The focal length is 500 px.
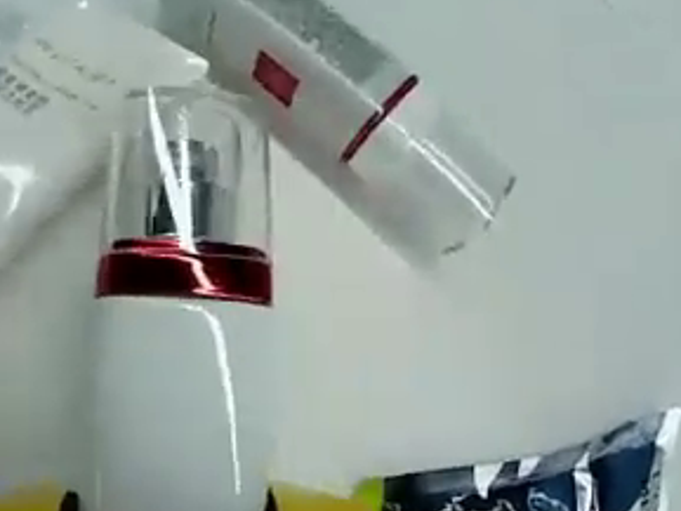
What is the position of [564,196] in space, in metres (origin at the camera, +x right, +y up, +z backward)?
(0.090, 0.023, -0.181)

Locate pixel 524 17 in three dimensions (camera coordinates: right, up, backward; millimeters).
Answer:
(95, 108, -206)

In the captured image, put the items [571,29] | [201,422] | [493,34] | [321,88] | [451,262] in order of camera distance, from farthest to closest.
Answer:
[571,29], [493,34], [451,262], [321,88], [201,422]

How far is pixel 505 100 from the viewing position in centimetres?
18.4

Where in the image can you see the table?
(604,15)

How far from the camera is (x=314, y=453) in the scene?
0.422ft

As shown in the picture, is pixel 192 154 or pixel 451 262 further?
pixel 451 262

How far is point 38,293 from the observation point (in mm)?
114

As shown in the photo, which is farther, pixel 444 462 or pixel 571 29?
pixel 571 29

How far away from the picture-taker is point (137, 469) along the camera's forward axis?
8.3cm

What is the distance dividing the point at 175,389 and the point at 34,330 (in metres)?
0.053

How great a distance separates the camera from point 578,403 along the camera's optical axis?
162 millimetres

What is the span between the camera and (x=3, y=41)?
128 millimetres

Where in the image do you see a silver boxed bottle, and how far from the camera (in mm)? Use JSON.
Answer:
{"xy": [333, 95], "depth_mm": 131}

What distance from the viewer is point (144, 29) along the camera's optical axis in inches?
5.66

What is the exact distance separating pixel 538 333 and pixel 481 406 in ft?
0.111

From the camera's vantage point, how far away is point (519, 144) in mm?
179

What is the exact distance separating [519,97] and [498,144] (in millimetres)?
30

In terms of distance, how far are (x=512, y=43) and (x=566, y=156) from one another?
53 millimetres

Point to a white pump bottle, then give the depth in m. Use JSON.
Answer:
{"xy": [175, 439], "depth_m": 0.087}
